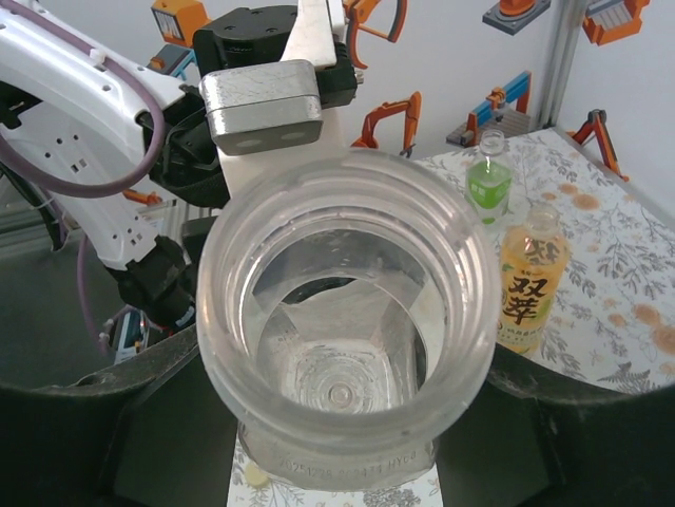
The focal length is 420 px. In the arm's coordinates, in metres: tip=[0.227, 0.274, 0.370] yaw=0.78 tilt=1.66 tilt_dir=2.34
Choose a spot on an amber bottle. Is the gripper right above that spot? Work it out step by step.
Amber bottle: pixel (533, 279)
Spot straight below the gripper: below the picture
Offset right in the picture ≈ 0.164 m
Offset up in the picture ≈ 0.174 m
Picture right, in the arm's axes = (cos(yaw), sin(yaw)) = (cos(0.78), sin(0.78)) = (0.711, 0.703)
Picture up, in the arm's axes = (-sin(yaw), cos(yaw)) = (-0.703, 0.711)
Move = offset right × picture right + offset up × picture up = 0.164 × (0.711, 0.703) + 0.174 × (-0.703, 0.711) = (-0.006, 0.239) m
Goal = tip + move = (0.227, 0.274) + (-0.006, 0.239) = (0.221, 0.513) m
Distance to move = √((-0.006)² + 0.239²) = 0.239 m
Lined up (within 0.02 m)? 0.239 ≥ 0.02, so no
